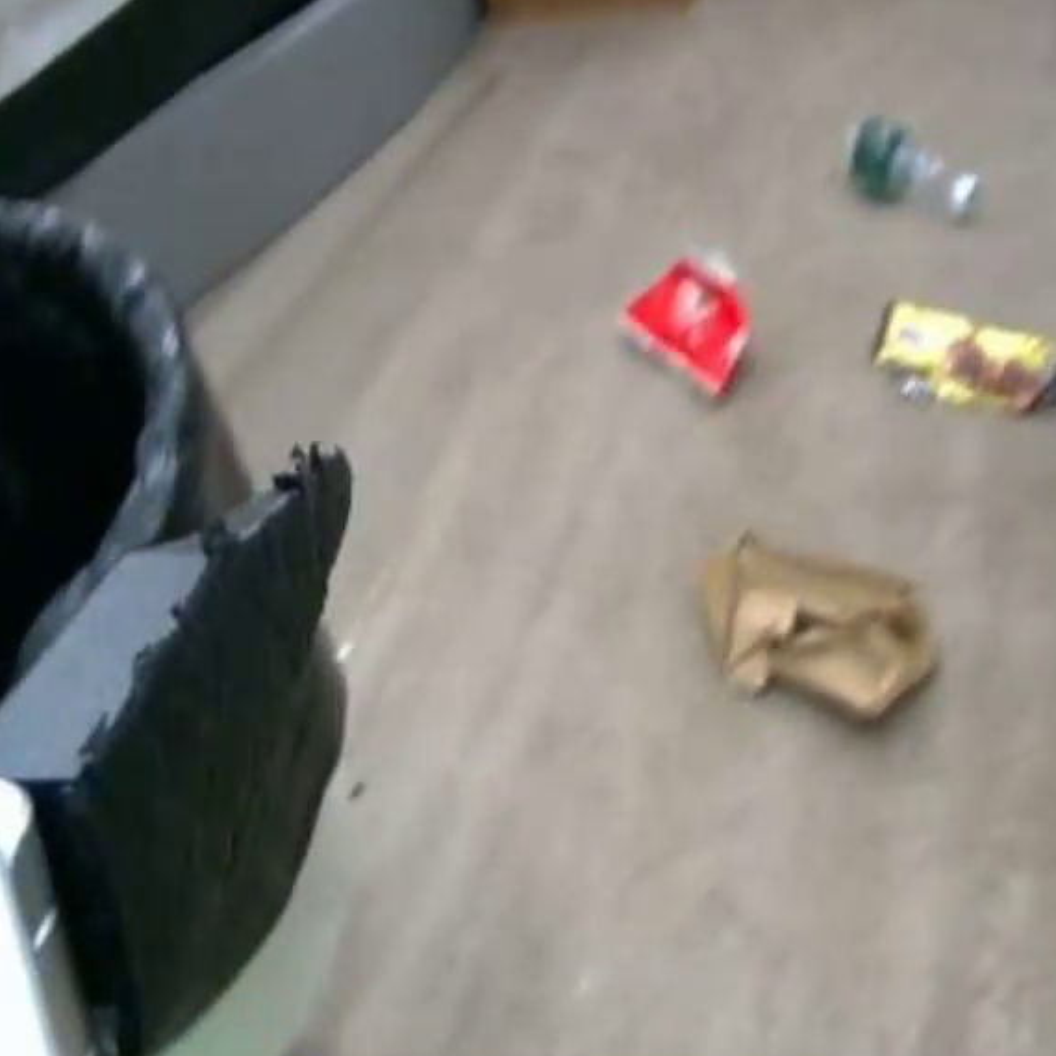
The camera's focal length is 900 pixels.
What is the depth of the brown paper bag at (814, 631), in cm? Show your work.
Physical span ≈ 17.2 cm
Opposite edges: (705, 600), (934, 666)
Apparent span = √((934 − 705)² + (666 − 600)²) = 238 px
Distance from the camera = focal length × physical span ÷ apparent span = 900 × 17.2 ÷ 238 = 65.0 cm
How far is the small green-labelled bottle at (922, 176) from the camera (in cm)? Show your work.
Physical span ≈ 15.9 cm
Opposite edges: (848, 147), (978, 199)
Apparent span = √((978 − 848)² + (199 − 147)²) = 140 px
Distance from the camera = focal length × physical span ÷ apparent span = 900 × 15.9 ÷ 140 = 102.2 cm
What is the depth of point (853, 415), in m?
0.845
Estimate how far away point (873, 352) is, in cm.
89.4
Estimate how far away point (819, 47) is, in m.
1.432
